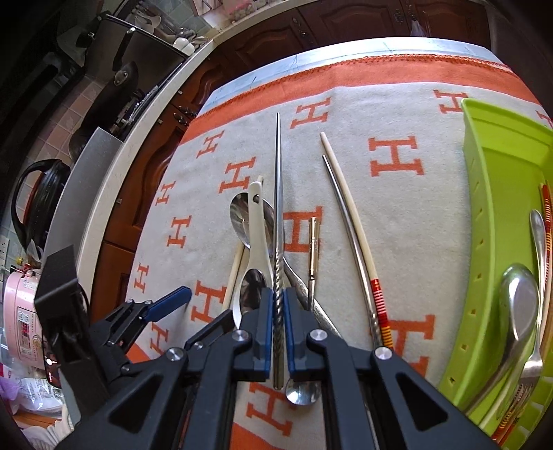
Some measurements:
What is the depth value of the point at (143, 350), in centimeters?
Approximately 23 centimeters.
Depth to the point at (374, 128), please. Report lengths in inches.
Approximately 7 inches.
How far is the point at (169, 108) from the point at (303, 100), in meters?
Approximately 0.43 meters.
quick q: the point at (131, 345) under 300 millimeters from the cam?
Yes.
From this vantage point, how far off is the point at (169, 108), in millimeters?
Approximately 450 millimeters.
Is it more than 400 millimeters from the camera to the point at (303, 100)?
No.
